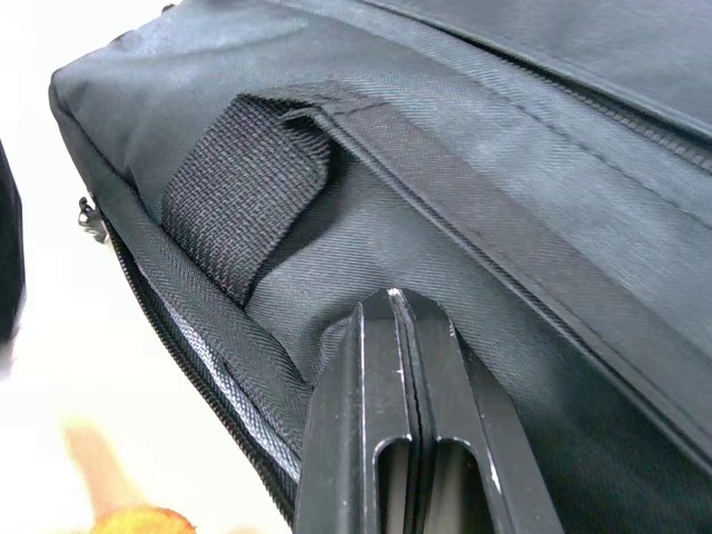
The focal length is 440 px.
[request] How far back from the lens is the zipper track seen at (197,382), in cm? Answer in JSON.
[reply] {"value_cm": 11.3}
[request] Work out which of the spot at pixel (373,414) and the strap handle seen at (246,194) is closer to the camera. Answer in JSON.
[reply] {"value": "spot at pixel (373,414)"}
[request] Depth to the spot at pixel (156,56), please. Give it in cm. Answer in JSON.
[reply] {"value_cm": 15.9}
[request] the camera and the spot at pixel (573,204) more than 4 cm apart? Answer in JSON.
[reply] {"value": true}
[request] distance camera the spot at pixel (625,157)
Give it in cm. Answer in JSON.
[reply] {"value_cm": 9.1}
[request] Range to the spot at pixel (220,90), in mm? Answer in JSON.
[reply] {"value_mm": 128}
